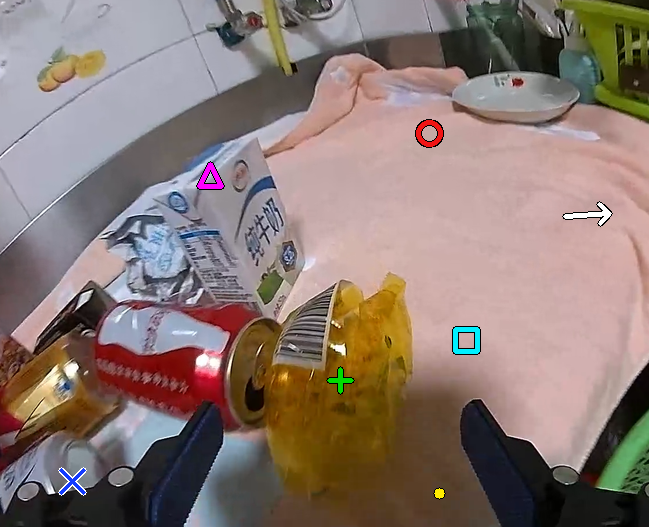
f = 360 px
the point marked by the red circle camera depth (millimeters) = 399
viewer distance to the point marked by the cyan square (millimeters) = 175
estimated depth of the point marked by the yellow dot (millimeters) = 120
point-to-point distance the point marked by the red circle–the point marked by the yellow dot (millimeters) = 385
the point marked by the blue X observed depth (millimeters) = 124
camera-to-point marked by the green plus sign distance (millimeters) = 134
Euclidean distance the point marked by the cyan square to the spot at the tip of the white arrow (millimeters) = 168
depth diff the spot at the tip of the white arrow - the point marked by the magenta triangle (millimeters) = 31
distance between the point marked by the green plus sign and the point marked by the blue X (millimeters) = 152
